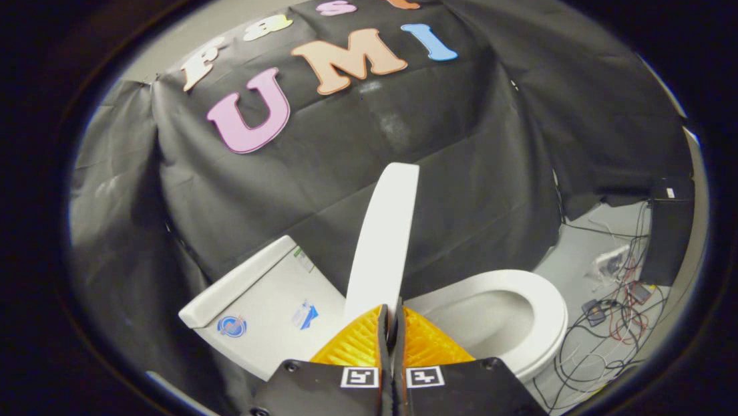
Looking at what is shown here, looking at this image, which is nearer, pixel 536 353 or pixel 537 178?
pixel 536 353

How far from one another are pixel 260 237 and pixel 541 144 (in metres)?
1.197

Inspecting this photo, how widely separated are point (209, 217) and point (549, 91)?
4.922 ft

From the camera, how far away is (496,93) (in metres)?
0.686

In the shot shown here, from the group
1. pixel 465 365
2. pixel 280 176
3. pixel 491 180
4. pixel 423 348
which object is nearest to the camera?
pixel 465 365

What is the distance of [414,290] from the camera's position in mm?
710

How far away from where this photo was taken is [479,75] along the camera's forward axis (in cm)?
66.3

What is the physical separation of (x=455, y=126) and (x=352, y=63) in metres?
0.447

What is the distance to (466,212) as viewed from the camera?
71.1cm

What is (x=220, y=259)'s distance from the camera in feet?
1.997

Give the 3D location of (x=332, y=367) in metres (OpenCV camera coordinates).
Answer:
(-0.017, 0.071, 0.063)

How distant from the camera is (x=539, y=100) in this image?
2.139 ft

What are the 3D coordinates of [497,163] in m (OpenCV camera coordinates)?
(0.481, -0.204, 0.714)

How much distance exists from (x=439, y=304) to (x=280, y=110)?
0.773 m

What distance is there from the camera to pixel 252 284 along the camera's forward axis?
29.9 cm

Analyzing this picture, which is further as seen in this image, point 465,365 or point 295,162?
point 295,162

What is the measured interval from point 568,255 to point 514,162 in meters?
0.526

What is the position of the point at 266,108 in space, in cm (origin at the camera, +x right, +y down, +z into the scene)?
(-35.5, -38.6, 60.6)

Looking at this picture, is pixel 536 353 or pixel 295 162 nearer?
pixel 536 353

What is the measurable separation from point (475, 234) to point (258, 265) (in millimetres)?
693

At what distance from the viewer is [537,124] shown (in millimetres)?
718

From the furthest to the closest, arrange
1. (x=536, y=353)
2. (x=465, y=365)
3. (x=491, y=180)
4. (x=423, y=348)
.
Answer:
(x=491, y=180), (x=536, y=353), (x=423, y=348), (x=465, y=365)

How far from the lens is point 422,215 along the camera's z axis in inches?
27.42
